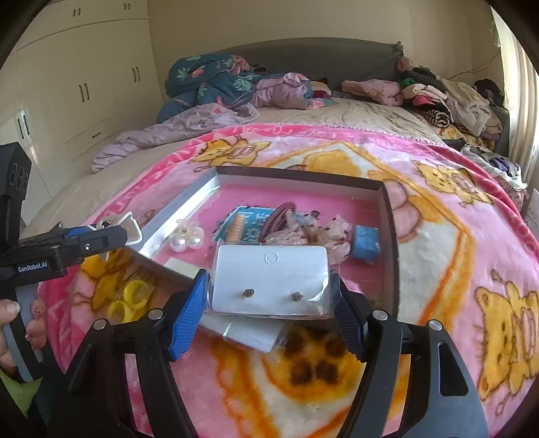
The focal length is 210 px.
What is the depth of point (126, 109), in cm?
178.4
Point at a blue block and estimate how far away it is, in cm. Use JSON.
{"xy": [366, 241], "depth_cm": 20.5}
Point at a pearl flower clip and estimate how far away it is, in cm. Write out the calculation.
Location: (187, 236)
Edge pixels: (182, 252), (190, 222)
Size in the image = √((190 - 182)² + (252 - 222)²) = 31 px
Real size ≈ 4.0 cm
Depth = focal length × real size / size in the image = 210 × 4.0 / 31 = 27.1 cm
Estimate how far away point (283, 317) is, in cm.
10.0
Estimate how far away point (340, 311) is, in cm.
8.6
